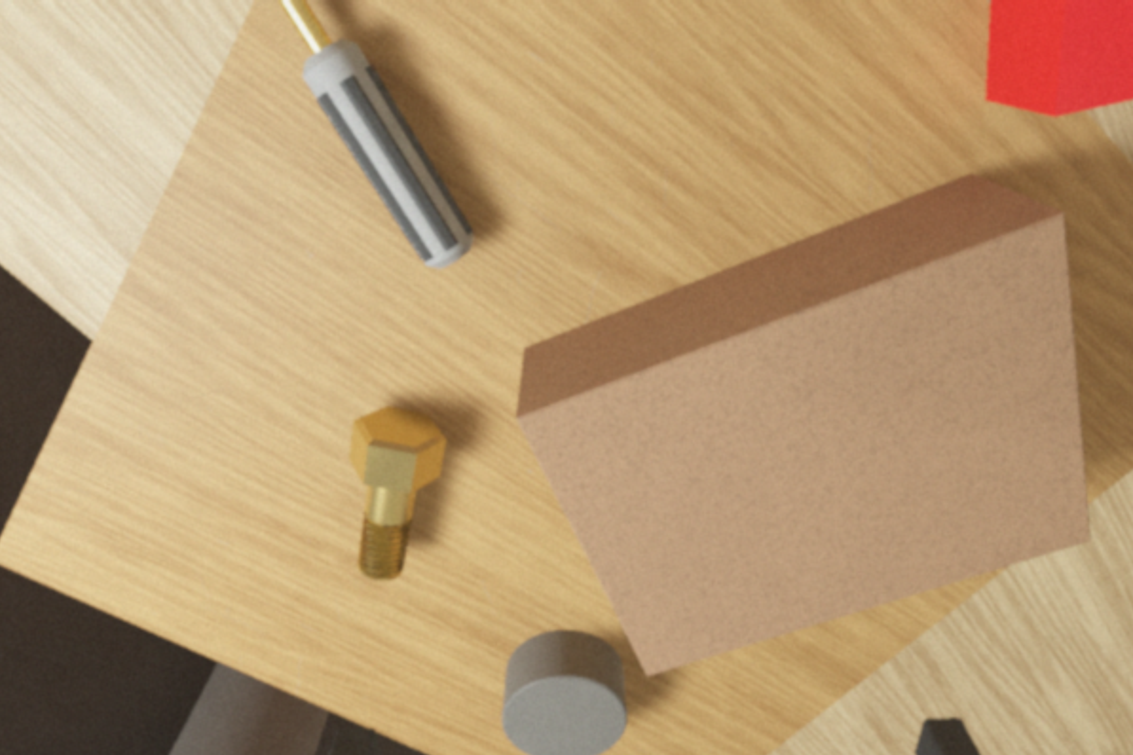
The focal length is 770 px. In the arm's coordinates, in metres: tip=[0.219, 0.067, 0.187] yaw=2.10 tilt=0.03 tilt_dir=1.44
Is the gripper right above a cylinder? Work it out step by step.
Cylinder: at (564, 697)
Spot straight below the gripper: (612, 422)
Offset right in the image ≈ -0.020 m
Offset up in the image ≈ -0.157 m
Image right, in the arm's axes = (cos(yaw), sin(yaw)) = (cos(2.10), sin(2.10)) = (-0.505, 0.863)
Image up, in the arm's axes = (-sin(yaw), cos(yaw)) = (-0.863, -0.505)
Move = offset right × image right + offset up × image up = -0.020 × (-0.505, 0.863) + (-0.157) × (-0.863, -0.505) = (0.146, 0.062) m
Target = tip + move = (0.219, 0.067) + (0.146, 0.062) = (0.365, 0.129) m
Distance to move = √(0.146² + 0.062²) = 0.159 m
Lined up (within 0.02 m)? 0.159 ≥ 0.02, so no
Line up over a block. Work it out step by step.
Block: at (1088, 52)
Spot straight below the gripper: (612, 422)
Offset right in the image ≈ 0.134 m
Offset up in the image ≈ 0.104 m
Image right, in the arm's axes = (cos(yaw), sin(yaw)) = (cos(2.10), sin(2.10)) = (-0.505, 0.863)
Image up, in the arm's axes = (-sin(yaw), cos(yaw)) = (-0.863, -0.505)
Move = offset right × image right + offset up × image up = 0.134 × (-0.505, 0.863) + 0.104 × (-0.863, -0.505) = (-0.157, 0.063) m
Target = tip + move = (0.219, 0.067) + (-0.157, 0.063) = (0.062, 0.130) m
Distance to move = √((-0.157)² + 0.063²) = 0.169 m
Lined up already (within 0.02 m)? 0.169 ≥ 0.02, so no
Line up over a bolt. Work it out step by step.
Bolt: at (391, 475)
Spot straight below the gripper: (612, 422)
Offset right in the image ≈ -0.082 m
Offset up in the image ≈ -0.035 m
Image right, in the arm's axes = (cos(yaw), sin(yaw)) = (cos(2.10), sin(2.10)) = (-0.505, 0.863)
Image up, in the arm's axes = (-sin(yaw), cos(yaw)) = (-0.863, -0.505)
Move = offset right × image right + offset up × image up = -0.082 × (-0.505, 0.863) + (-0.035) × (-0.863, -0.505) = (0.072, -0.053) m
Target = tip + move = (0.219, 0.067) + (0.072, -0.053) = (0.291, 0.014) m
Distance to move = √(0.072² + (-0.053)²) = 0.089 m
Lined up already (within 0.02 m)? 0.089 ≥ 0.02, so no
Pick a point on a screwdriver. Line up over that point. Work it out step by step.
Screwdriver: at (382, 141)
Spot straight below the gripper: (612, 422)
Offset right in the image ≈ -0.071 m
Offset up in the image ≈ 0.081 m
Image right, in the arm's axes = (cos(yaw), sin(yaw)) = (cos(2.10), sin(2.10)) = (-0.505, 0.863)
Image up, in the arm's axes = (-sin(yaw), cos(yaw)) = (-0.863, -0.505)
Move = offset right × image right + offset up × image up = -0.071 × (-0.505, 0.863) + 0.081 × (-0.863, -0.505) = (-0.034, -0.102) m
Target = tip + move = (0.219, 0.067) + (-0.034, -0.102) = (0.185, -0.035) m
Distance to move = √((-0.034)² + (-0.102)²) = 0.108 m
Lined up already (within 0.02 m)? 0.108 ≥ 0.02, so no
